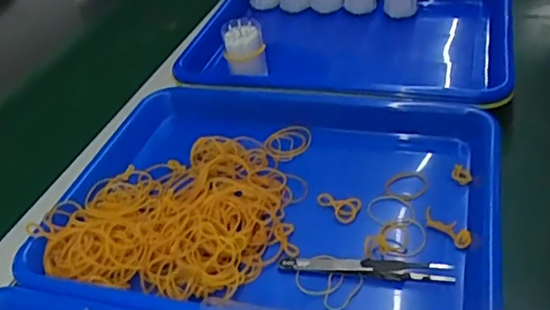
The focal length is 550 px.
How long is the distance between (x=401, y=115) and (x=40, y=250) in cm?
31.2

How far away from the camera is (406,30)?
25.35 inches

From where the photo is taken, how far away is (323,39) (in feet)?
2.187

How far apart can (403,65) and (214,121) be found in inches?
9.28

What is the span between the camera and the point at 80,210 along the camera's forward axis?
1.438 ft

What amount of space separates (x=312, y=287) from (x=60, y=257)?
0.602 ft

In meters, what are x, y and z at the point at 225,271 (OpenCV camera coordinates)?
(-0.034, 0.080, 0.384)

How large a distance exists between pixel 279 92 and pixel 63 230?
8.87 inches

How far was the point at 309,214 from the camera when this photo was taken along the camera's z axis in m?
0.429

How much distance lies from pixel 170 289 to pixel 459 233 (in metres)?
0.207

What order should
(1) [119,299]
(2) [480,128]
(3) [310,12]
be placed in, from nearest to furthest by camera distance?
1. (1) [119,299]
2. (2) [480,128]
3. (3) [310,12]

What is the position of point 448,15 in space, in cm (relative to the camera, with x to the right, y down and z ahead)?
(20.8, -16.6, 66.2)

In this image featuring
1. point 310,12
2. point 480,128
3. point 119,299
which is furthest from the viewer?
point 310,12

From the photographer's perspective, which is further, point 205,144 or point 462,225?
point 205,144

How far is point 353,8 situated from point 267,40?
4.42 inches

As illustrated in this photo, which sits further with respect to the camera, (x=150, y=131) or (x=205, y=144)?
(x=150, y=131)

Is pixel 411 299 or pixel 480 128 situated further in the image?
pixel 480 128

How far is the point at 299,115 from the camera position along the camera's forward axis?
0.507 m

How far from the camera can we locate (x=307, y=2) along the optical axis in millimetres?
662

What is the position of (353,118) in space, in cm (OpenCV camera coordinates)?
(7.0, -3.2, 49.2)

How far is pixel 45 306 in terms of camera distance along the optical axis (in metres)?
0.364

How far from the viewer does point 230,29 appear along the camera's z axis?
533 mm

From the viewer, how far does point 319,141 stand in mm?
508
